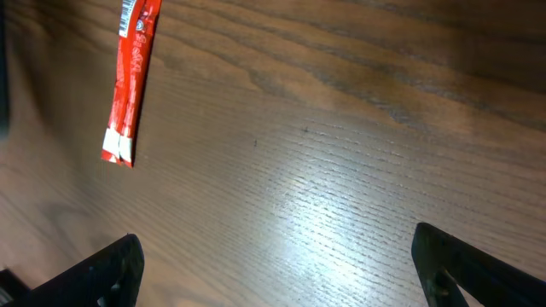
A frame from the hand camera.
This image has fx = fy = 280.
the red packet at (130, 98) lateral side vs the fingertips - Left
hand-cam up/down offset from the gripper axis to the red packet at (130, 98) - Up 0.6 inches
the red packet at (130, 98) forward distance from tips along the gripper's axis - 6.2 inches
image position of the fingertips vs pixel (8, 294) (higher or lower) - Higher
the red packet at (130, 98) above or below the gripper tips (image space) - Above
